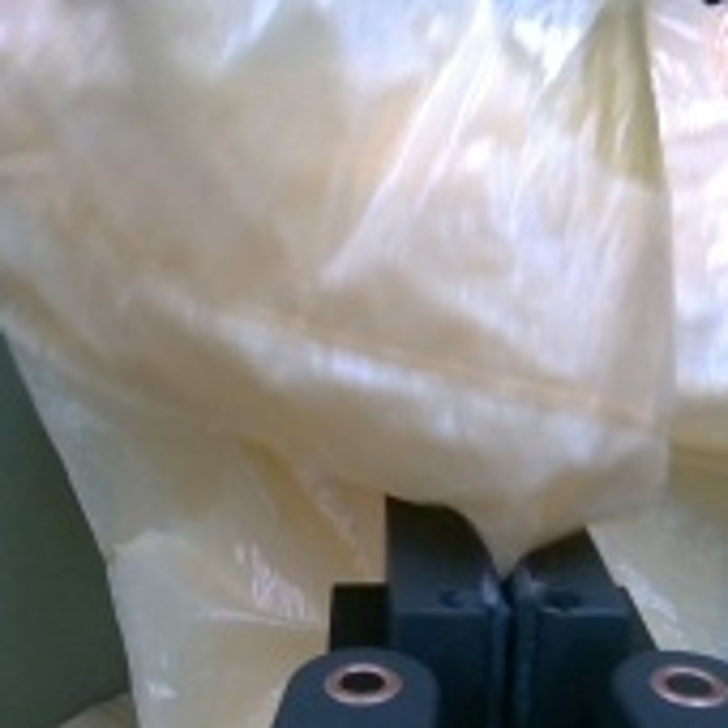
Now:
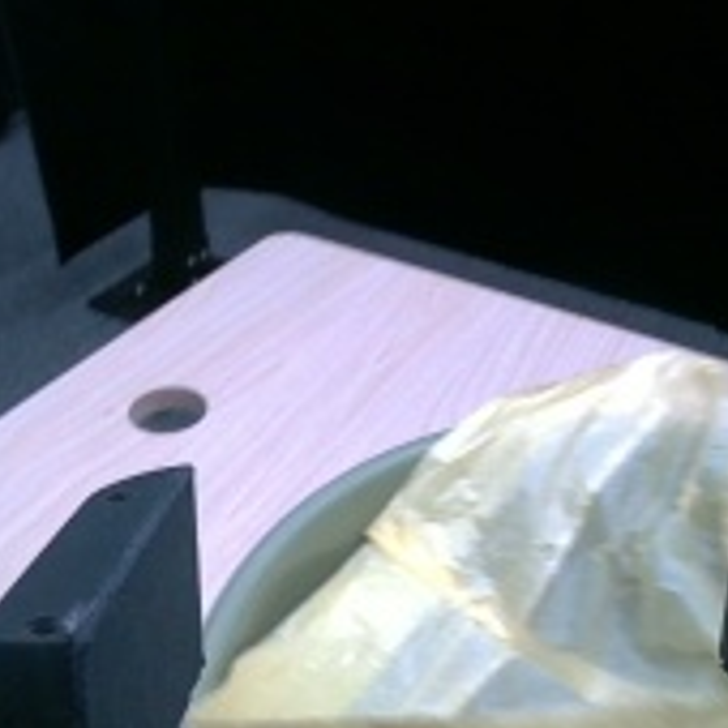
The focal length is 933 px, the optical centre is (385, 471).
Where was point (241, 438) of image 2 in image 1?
out of view
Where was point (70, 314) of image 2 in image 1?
out of view
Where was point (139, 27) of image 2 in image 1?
out of view
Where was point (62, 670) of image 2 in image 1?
on the gripper
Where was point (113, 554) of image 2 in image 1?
on the gripper
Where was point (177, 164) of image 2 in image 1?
out of view
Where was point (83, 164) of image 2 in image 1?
out of view
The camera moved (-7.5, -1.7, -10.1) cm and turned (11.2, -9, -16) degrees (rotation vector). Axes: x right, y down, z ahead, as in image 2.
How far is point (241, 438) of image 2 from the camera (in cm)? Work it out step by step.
Match in image 1: out of view, so can't triangulate
Depth ≈ 58.0 cm
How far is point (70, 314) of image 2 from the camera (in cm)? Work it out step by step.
Match in image 1: out of view, so can't triangulate
Depth ≈ 195.8 cm
